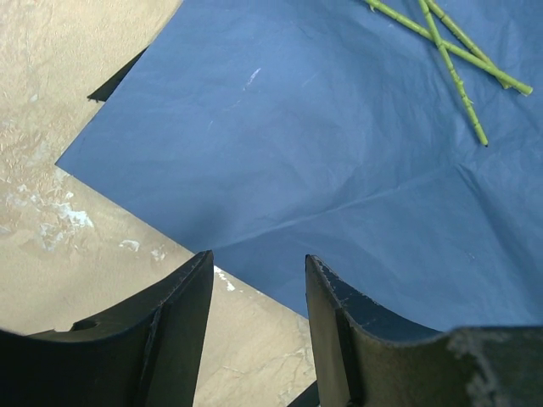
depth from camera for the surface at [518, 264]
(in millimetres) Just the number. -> 279
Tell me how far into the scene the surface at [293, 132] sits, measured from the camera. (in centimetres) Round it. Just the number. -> 25
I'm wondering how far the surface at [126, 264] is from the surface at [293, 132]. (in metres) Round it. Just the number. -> 0.17
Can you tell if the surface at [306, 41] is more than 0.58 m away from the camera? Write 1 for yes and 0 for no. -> 0
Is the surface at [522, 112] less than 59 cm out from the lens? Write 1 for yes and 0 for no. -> 1
